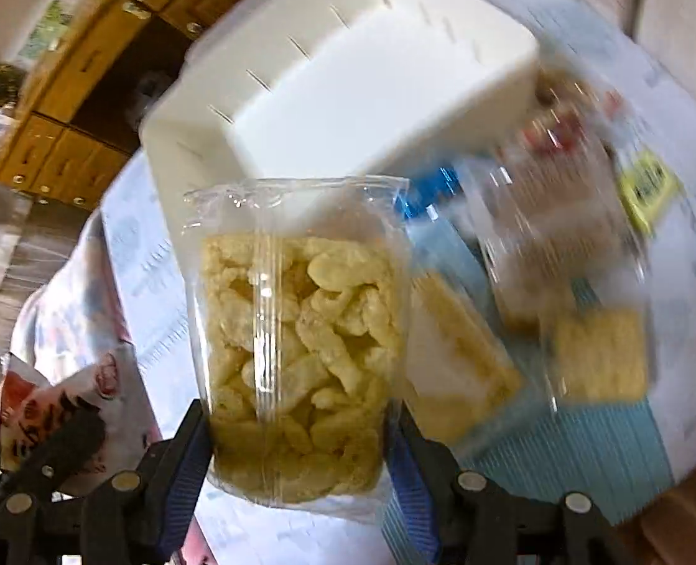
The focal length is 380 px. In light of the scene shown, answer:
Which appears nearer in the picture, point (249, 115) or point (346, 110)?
point (346, 110)

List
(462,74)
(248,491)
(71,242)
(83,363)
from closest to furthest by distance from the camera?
(248,491) < (462,74) < (83,363) < (71,242)

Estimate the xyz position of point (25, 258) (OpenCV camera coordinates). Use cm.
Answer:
(-130.1, -12.4, 114.0)

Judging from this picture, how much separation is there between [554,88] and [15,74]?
1.853 m

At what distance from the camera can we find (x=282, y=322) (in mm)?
97

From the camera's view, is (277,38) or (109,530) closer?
(109,530)

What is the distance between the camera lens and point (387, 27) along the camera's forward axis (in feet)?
1.137

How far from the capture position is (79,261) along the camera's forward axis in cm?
67.0

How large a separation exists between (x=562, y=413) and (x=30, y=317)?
1198mm

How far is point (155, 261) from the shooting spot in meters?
0.427

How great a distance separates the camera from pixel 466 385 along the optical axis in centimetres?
24.3

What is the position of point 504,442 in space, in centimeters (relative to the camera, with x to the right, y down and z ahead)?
(11.7, 11.3, 24.3)

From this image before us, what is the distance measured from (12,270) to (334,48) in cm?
158.2

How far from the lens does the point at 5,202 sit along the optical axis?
1009 mm

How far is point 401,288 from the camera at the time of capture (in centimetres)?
10.3

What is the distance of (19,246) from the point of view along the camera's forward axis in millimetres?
1086

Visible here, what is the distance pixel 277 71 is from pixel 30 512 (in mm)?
451

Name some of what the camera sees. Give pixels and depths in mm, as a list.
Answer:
- bin (359,67): 352 mm
- blue striped mat (607,440): 210 mm
